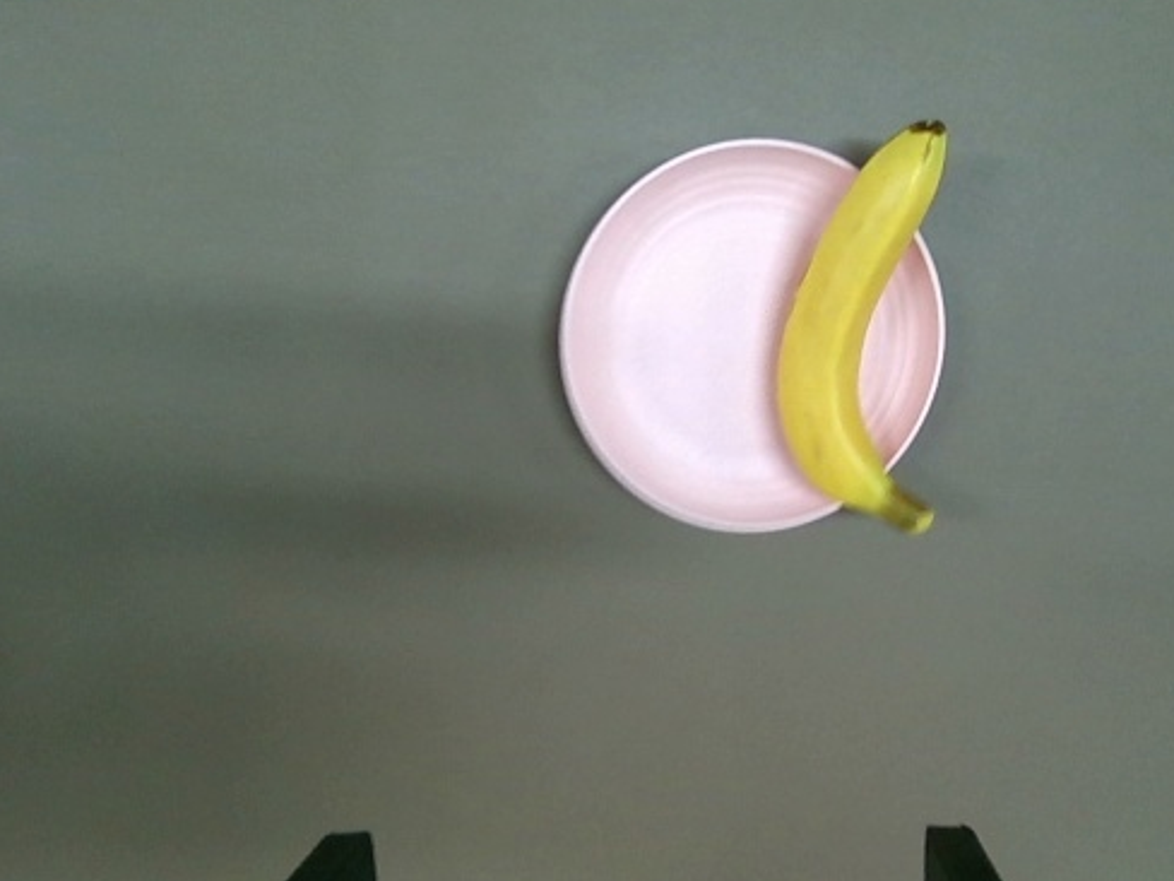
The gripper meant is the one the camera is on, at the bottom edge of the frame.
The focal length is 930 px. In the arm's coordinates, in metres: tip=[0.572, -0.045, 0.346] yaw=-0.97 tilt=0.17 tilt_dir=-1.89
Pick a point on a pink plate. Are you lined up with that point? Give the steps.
Pink plate: at (689, 273)
Going straight down, the gripper lands at: (617, 463)
Error right in the picture ≈ 0.039 m
Error up in the picture ≈ 0.094 m
Picture right, in the arm's axes = (cos(yaw), sin(yaw)) = (cos(-0.97), sin(-0.97)) = (0.565, -0.825)
Picture up, in the arm's axes = (-sin(yaw), cos(yaw)) = (0.825, 0.565)
Move = error right * picture right + error up * picture up = 0.039 * (0.565, -0.825) + 0.094 * (0.825, 0.565) = (0.100, 0.021) m
New position = tip + move = (0.572, -0.045) + (0.100, 0.021) = (0.672, -0.024) m
Distance to move = sqrt(0.100^2 + 0.021^2) = 0.102 m
Lined up (within 0.02 m)? 0.102 >= 0.02, so no
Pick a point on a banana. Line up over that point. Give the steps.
Banana: at (864, 239)
Going straight down, the gripper lands at: (617, 463)
Error right in the picture ≈ 0.118 m
Error up in the picture ≈ 0.109 m
Picture right, in the arm's axes = (cos(yaw), sin(yaw)) = (cos(-0.97), sin(-0.97)) = (0.565, -0.825)
Picture up, in the arm's axes = (-sin(yaw), cos(yaw)) = (0.825, 0.565)
Move = error right * picture right + error up * picture up = 0.118 * (0.565, -0.825) + 0.109 * (0.825, 0.565) = (0.157, -0.036) m
New position = tip + move = (0.572, -0.045) + (0.157, -0.036) = (0.729, -0.081) m
Distance to move = sqrt(0.157^2 + (-0.036)^2) = 0.161 m
Lined up already (within 0.02 m)? 0.161 >= 0.02, so no
